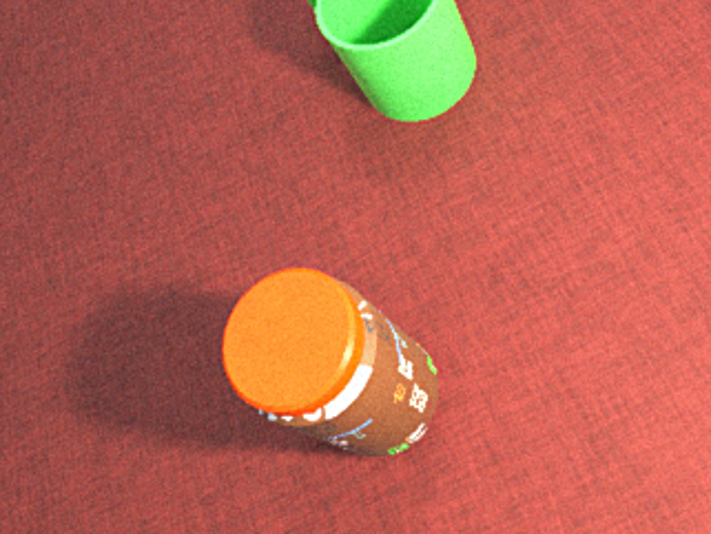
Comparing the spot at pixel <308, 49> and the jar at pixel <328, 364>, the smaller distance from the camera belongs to the jar at pixel <328, 364>.
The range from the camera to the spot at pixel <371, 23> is 50.7 centimetres.
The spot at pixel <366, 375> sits 34.3 centimetres from the camera.
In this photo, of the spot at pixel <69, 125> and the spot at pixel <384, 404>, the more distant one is the spot at pixel <69, 125>.
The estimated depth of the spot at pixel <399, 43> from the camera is 42.7 centimetres.
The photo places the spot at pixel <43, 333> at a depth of 54.9 centimetres.
